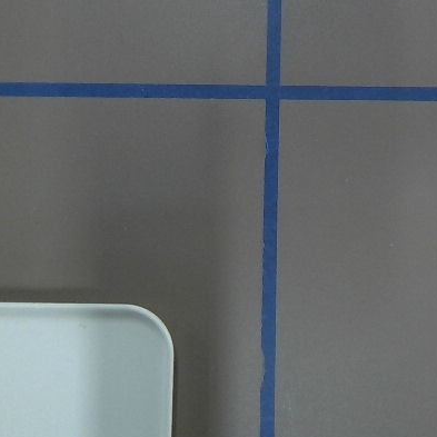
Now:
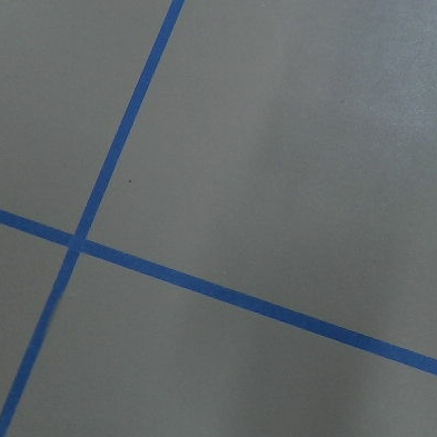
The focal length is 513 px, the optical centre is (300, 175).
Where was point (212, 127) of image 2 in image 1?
out of view
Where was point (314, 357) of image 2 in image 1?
out of view
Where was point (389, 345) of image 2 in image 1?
[49, 85]
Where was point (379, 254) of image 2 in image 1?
[19, 4]
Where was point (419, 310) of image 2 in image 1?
[70, 45]
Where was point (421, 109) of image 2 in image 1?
out of view
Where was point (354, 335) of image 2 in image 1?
[14, 86]
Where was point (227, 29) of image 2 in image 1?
out of view
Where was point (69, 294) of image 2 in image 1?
out of view
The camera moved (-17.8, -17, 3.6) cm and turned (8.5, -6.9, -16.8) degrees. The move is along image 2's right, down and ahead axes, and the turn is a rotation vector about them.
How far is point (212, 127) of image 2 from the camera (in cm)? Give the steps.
Same point in image 1: out of view, so can't triangulate
Depth by eye ≈ 40.0 cm
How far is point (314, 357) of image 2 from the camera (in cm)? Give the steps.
Same point in image 1: out of view, so can't triangulate
Depth by eye ≈ 36.0 cm
